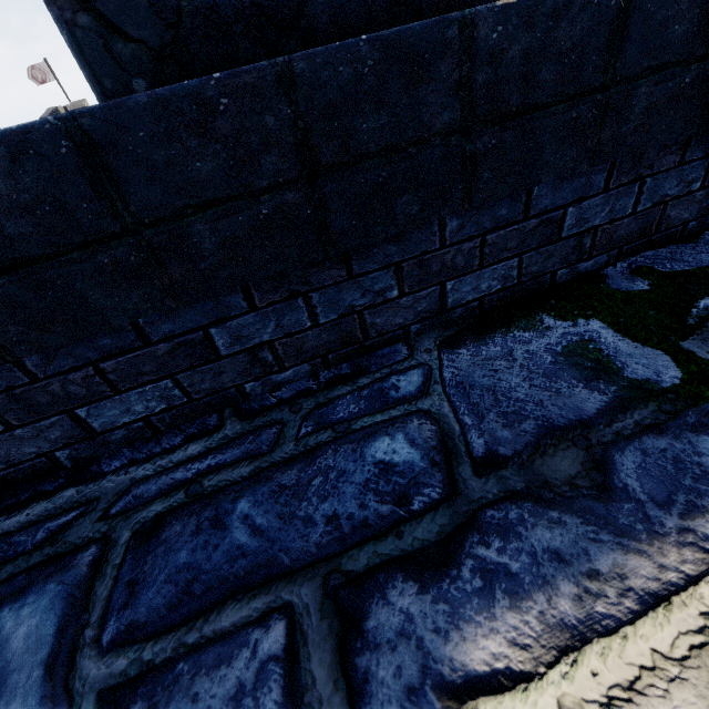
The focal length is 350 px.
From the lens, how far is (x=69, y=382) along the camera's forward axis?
119 centimetres

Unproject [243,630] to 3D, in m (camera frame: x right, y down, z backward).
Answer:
(-0.27, 0.68, -0.87)

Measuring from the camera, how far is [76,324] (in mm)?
1086

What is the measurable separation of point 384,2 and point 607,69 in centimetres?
75

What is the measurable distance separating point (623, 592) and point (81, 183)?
1.61 meters

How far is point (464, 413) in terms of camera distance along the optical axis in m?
1.22

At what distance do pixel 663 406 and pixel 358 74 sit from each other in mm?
1321

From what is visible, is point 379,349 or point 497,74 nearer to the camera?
point 497,74

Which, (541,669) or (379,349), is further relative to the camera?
(379,349)

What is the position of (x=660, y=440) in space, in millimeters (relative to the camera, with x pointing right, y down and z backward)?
(883, 247, -1021)

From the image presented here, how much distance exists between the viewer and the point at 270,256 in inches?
45.5

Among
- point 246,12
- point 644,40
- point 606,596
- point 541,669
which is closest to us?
point 541,669

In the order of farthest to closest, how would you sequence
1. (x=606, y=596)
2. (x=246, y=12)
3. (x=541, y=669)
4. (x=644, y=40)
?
(x=644, y=40)
(x=246, y=12)
(x=606, y=596)
(x=541, y=669)

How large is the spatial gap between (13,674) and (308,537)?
31.2 inches

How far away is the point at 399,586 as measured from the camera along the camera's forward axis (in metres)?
0.88

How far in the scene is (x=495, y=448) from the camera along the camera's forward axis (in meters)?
1.10

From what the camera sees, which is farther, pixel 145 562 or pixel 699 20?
pixel 699 20

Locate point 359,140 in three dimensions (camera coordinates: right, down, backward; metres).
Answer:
(0.01, -0.63, -1.04)

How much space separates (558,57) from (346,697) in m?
1.78

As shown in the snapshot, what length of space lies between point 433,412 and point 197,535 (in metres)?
0.85

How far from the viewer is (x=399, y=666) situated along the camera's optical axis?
0.77 m

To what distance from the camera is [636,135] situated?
1330 mm

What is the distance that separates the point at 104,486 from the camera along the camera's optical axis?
1287mm
